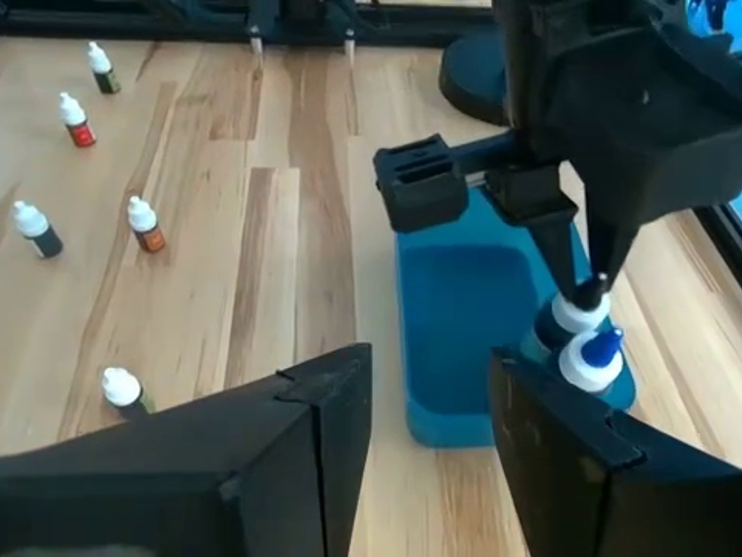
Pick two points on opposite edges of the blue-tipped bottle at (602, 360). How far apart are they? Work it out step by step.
Physical size ≈ 2.7 cm
Endpoints: (571, 340), (619, 372)
Size in the image = √((619 - 571)² + (372 - 340)²) = 58 px
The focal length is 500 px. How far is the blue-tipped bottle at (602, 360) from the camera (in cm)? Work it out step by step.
Distance = focal length × physical size / size in the image = 500 × 2.7 / 58 = 23.3 cm
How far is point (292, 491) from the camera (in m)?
0.052
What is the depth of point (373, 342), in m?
0.351
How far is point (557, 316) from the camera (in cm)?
27.8
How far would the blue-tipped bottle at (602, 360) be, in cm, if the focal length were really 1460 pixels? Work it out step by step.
Distance = focal length × physical size / size in the image = 1460 × 2.7 / 58 = 68.0 cm
